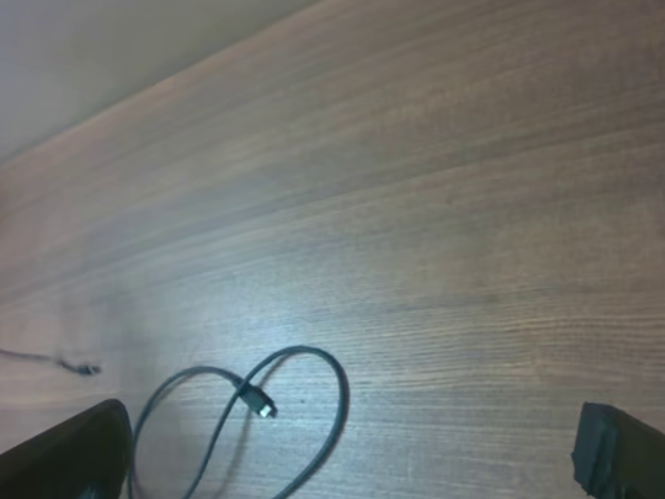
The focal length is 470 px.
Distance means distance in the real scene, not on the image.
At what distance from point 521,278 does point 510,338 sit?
0.121 feet

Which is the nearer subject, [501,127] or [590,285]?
[590,285]

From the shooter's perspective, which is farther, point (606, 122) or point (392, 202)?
point (392, 202)

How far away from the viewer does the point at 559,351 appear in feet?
0.829

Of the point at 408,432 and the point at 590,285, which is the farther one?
the point at 408,432

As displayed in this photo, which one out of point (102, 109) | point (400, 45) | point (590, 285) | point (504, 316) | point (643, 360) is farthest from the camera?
point (102, 109)

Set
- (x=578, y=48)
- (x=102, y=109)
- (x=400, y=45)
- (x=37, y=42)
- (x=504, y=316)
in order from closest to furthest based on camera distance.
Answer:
(x=504, y=316), (x=578, y=48), (x=400, y=45), (x=37, y=42), (x=102, y=109)

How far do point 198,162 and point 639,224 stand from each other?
398 mm

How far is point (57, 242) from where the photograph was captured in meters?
0.594

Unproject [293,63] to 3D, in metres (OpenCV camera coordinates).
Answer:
(-0.037, -0.182, 0.465)

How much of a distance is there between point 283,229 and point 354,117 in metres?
0.111

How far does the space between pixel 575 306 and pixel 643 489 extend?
203mm

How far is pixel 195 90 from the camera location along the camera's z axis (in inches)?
21.31

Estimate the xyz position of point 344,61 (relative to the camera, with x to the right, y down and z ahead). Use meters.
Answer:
(0.011, -0.169, 0.426)

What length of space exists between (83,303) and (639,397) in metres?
0.512

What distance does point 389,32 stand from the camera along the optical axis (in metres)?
0.408

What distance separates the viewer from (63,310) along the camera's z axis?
0.536 metres

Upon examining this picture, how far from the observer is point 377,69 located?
1.315 feet

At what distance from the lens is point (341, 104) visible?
410mm

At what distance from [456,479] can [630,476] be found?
0.676 ft

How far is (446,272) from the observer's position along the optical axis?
305 millimetres

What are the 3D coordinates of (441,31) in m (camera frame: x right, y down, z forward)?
(0.089, -0.176, 0.377)

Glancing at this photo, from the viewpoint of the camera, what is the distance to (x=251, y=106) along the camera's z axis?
477mm
